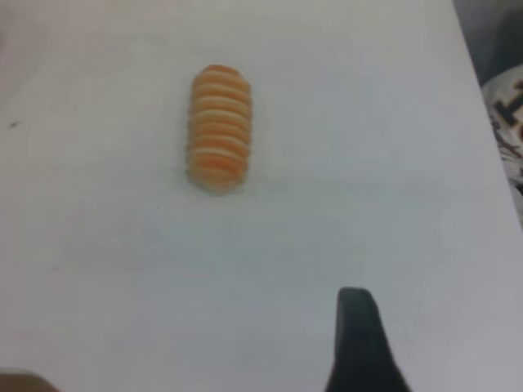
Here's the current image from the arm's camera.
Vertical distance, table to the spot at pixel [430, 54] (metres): 0.000
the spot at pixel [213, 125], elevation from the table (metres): 0.043
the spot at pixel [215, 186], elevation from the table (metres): 0.021
